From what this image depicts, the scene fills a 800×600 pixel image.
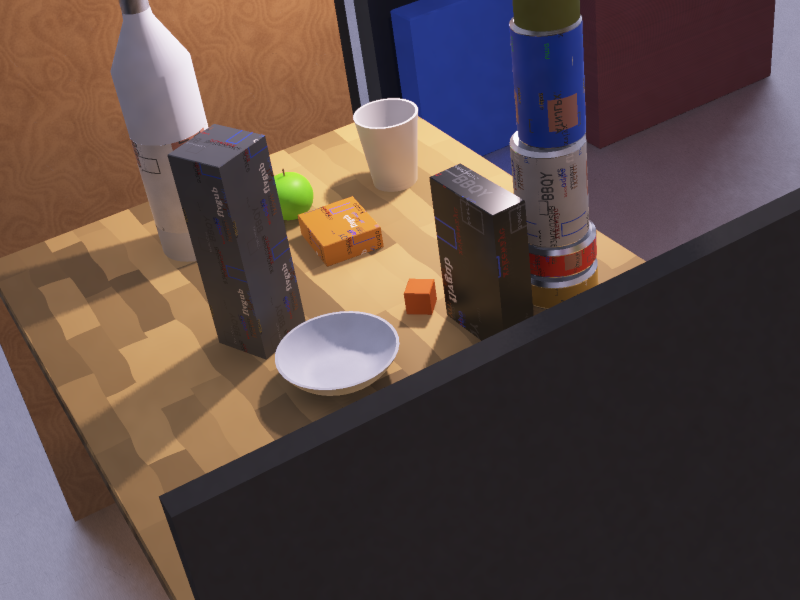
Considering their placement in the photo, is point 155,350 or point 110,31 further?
point 110,31

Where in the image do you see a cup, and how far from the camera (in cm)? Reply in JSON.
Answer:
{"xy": [390, 142], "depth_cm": 137.6}

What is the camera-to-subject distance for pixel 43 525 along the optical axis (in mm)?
1904

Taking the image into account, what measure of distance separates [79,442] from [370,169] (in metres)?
0.740

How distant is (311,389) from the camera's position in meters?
1.084

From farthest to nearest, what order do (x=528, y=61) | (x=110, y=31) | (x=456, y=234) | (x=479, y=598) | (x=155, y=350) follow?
(x=110, y=31), (x=155, y=350), (x=456, y=234), (x=528, y=61), (x=479, y=598)

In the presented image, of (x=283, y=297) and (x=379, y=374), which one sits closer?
(x=379, y=374)

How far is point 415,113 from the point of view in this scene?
1383 mm

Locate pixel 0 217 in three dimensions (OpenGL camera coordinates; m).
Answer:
(-0.555, 0.115, -1.596)

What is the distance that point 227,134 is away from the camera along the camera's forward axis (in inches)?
43.35

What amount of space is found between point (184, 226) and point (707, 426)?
0.697m

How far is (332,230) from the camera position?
131.6cm

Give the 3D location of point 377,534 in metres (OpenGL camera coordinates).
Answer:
(-0.014, -0.146, -0.715)

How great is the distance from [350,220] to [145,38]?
0.304 meters

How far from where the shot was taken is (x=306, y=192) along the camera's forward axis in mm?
1375

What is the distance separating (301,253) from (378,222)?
0.337ft

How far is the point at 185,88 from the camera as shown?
4.090 feet

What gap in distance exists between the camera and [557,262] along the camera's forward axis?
1.154 meters
